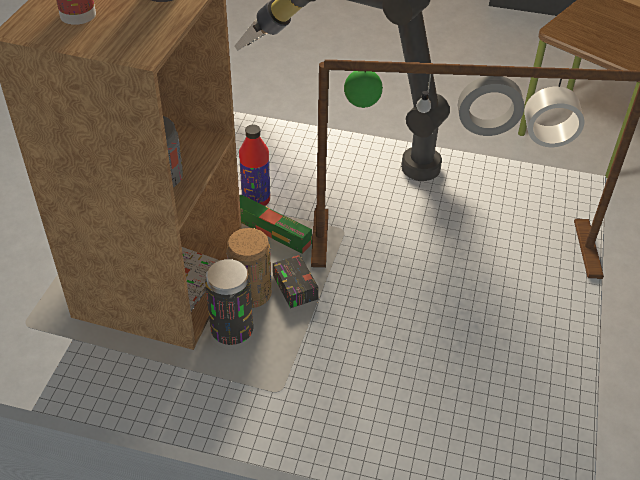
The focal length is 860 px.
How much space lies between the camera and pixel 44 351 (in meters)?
2.60

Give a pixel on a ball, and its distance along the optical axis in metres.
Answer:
[363, 88], 1.439 metres

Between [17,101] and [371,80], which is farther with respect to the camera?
[371,80]

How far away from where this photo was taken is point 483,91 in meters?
1.44

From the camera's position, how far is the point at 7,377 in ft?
8.31

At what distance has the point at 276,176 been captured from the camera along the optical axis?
1874 millimetres

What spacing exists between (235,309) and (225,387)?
0.14 metres

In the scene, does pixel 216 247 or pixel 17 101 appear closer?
pixel 17 101

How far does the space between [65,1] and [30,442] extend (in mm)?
636

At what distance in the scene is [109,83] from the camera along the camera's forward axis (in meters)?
1.15

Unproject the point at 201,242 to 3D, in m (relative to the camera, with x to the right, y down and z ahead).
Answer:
(-0.237, 0.005, 1.713)

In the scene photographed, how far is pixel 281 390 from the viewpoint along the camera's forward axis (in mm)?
1484

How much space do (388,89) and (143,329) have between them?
2.26 meters

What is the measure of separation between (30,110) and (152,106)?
0.674 ft

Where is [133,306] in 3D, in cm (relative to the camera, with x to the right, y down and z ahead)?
(-32.7, 11.7, 150.1)

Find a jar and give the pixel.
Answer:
(254, 260)

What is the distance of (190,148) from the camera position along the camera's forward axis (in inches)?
57.59

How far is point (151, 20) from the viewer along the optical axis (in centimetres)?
119.9

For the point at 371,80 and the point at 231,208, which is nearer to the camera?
the point at 371,80
